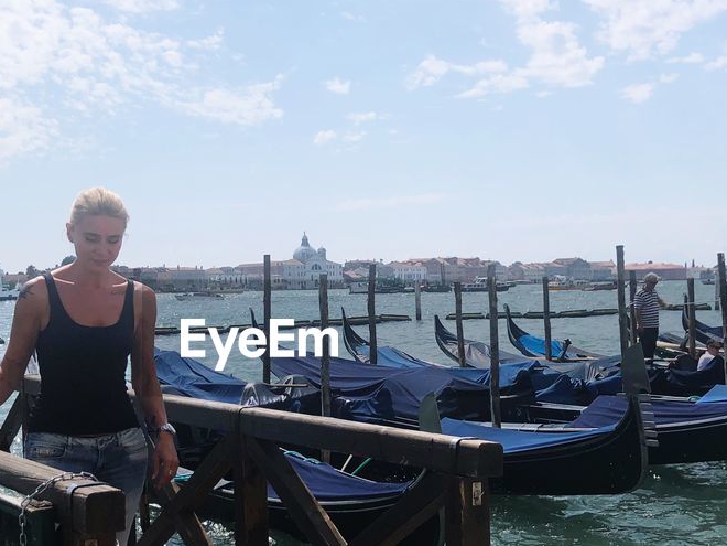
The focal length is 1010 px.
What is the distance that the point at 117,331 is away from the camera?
2.36 metres

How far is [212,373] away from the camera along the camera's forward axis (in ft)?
41.8

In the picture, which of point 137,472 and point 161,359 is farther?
point 161,359

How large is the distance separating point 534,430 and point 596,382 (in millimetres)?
2662

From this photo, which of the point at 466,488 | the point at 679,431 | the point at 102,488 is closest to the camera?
the point at 102,488

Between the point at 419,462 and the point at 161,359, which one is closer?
the point at 419,462

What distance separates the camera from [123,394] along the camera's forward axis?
244 centimetres

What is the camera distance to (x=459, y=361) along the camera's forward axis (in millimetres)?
17844

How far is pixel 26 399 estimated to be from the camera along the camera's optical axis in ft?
12.6

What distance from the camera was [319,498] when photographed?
641 cm

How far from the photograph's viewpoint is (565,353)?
1812 cm

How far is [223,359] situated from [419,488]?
22982mm

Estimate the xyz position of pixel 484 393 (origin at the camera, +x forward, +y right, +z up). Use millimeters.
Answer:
(12461, 1492, -1494)

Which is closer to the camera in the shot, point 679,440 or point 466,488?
point 466,488

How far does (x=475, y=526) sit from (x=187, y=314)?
219 ft

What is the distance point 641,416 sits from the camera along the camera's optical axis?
8.25m

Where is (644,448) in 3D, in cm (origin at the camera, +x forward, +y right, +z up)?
(822, 230, -144)

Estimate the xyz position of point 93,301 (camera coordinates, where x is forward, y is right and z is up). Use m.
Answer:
(2.34, -0.63, -0.07)

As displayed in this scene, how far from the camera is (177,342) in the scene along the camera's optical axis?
1734 inches

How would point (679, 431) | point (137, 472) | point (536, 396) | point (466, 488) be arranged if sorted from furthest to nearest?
point (536, 396) > point (679, 431) > point (137, 472) > point (466, 488)

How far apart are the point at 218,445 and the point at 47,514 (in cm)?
113

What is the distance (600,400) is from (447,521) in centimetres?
829

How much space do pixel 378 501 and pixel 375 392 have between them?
4.85m
